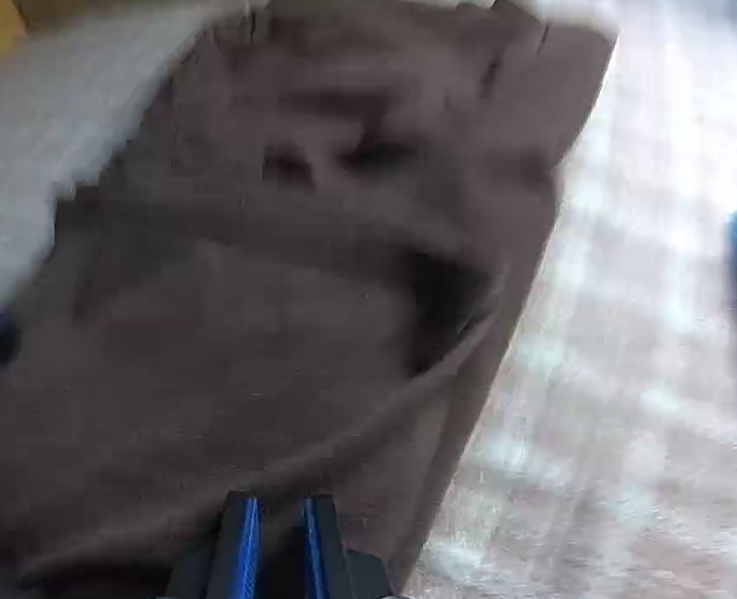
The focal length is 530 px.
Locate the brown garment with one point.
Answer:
(242,277)

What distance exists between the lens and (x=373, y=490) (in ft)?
0.452

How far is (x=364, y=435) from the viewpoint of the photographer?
13.9 centimetres

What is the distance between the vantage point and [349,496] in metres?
0.134

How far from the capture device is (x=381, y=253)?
17.1cm

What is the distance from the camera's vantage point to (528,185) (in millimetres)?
210

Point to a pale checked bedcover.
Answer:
(607, 450)

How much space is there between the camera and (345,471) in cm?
13.5

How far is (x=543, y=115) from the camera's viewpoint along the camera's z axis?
23.8cm
